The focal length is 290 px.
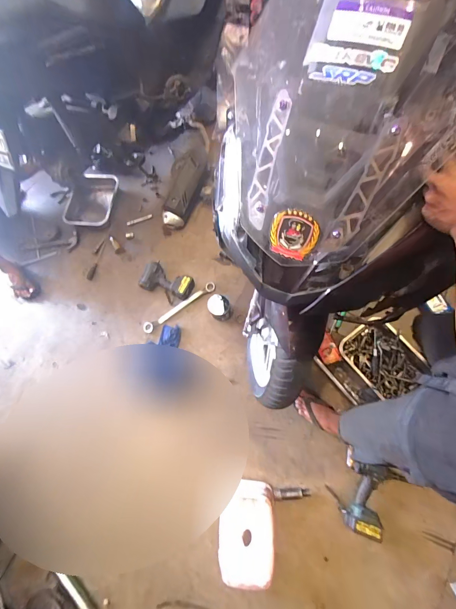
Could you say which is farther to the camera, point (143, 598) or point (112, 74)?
point (112, 74)

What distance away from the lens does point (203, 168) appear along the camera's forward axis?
1769mm

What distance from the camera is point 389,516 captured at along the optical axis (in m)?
1.158

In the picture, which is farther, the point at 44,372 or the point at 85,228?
the point at 85,228

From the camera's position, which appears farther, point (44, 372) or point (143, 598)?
point (44, 372)

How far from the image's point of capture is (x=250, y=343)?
124.9 centimetres

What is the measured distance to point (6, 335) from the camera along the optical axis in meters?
1.479

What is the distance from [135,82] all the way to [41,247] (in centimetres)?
109.0

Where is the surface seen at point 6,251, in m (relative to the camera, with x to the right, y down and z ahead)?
(-1.283, -0.306, 1.654)

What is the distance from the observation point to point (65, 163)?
65.87 inches

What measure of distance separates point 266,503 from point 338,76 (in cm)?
119.6

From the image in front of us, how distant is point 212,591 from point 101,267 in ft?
5.070

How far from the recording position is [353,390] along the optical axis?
1.287m

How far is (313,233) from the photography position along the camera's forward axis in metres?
0.438

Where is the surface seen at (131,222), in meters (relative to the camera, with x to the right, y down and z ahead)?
(-0.602, -0.510, 1.780)

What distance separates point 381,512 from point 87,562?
1152 millimetres

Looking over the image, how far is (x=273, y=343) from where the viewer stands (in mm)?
1010

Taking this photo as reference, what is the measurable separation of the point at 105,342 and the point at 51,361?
282 millimetres

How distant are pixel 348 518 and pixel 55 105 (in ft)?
7.201

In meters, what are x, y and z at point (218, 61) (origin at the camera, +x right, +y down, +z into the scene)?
(-0.072, -1.751, 2.063)

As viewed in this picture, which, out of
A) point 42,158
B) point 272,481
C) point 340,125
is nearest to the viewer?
point 340,125

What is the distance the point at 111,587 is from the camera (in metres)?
1.042

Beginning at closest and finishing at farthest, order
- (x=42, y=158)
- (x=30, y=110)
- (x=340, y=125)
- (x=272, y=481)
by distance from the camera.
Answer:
(x=340, y=125) → (x=272, y=481) → (x=30, y=110) → (x=42, y=158)
